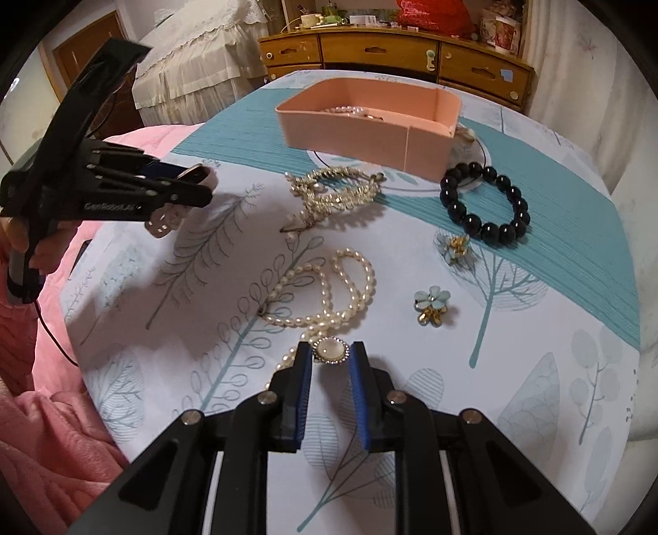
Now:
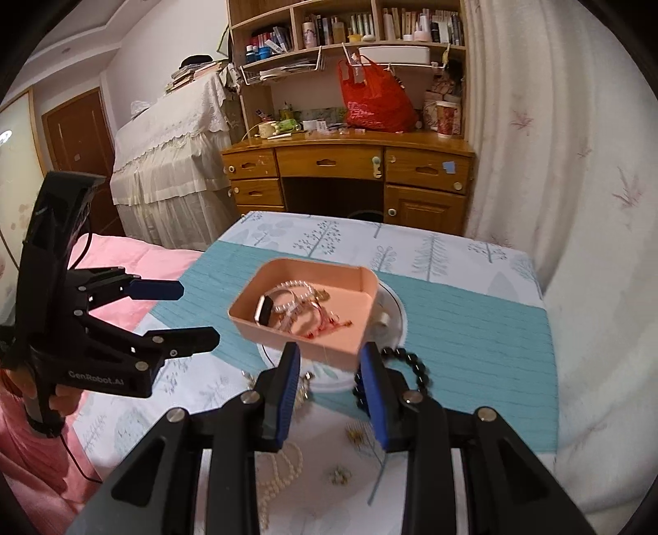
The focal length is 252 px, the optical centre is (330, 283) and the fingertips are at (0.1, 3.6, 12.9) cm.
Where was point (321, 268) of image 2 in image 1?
[390, 88]
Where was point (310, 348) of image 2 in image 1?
[383, 137]
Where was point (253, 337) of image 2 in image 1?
[304, 139]
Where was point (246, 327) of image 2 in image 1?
[298, 119]
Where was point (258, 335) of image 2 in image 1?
[312, 131]
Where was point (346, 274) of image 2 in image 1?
[420, 94]
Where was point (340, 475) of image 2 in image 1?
[432, 308]
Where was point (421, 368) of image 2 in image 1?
[518, 194]
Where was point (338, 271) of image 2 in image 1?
[410, 91]
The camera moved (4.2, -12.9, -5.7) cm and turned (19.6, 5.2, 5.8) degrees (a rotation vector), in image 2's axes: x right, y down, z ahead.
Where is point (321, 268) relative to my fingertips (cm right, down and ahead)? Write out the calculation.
In image 1: (390, 88)
Lens distortion: too large to triangulate
Depth: about 36.5 cm
Right of the camera = (x - centre x) * depth / focal length = (321 - 330) * 36.5 / 252 = -1.3 cm
Down from the camera = (y - centre y) * depth / focal length = (268 - 283) * 36.5 / 252 = -2.2 cm
Offset = (right, down, depth) - fingertips = (-1.3, -2.2, 36.5) - (0.1, 3.6, 12.9) = (-1.4, -5.8, 23.6) cm
Would the fingertips close on that exact spot? no
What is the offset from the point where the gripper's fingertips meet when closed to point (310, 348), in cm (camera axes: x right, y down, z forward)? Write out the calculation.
In image 1: (383, 137)
Lens distortion: too large to triangulate
Depth: about 27.3 cm
Right of the camera: about -2.2 cm
Down from the camera: about 7.2 cm
Offset = (right, down, depth) - fingertips = (-2.2, 7.2, 27.3) - (0.1, 3.6, 12.9) = (-2.3, 3.6, 14.4) cm
Would the fingertips close on that exact spot? no
